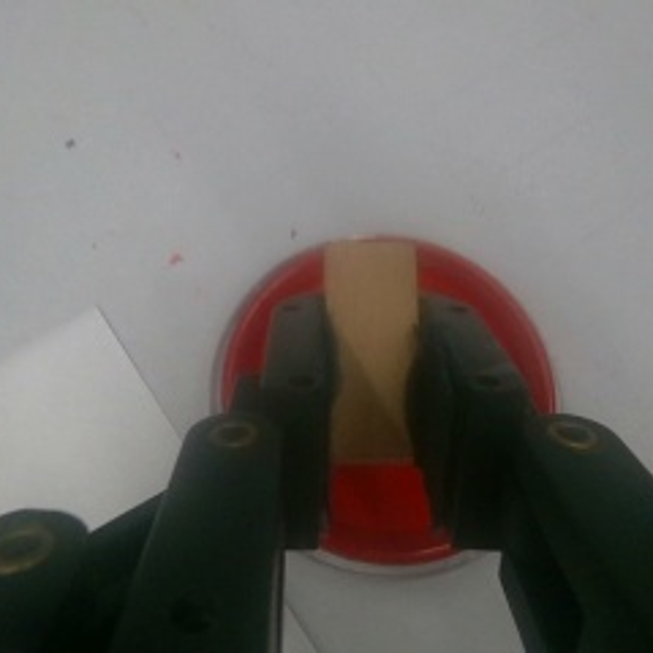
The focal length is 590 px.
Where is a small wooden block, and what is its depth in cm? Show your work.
Position in the image: (371, 268)
Edge pixels: (371, 243), (371, 461)
Span in pixels = 461 - 243 = 218 px
Actual span ≈ 3.5 cm
Distance from the camera = focal length * actual span / span in pixels = 590 * 3.5 / 218 = 9.5 cm
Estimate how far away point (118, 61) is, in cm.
18.3
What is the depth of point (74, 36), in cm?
18.5
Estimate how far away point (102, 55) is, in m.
0.183
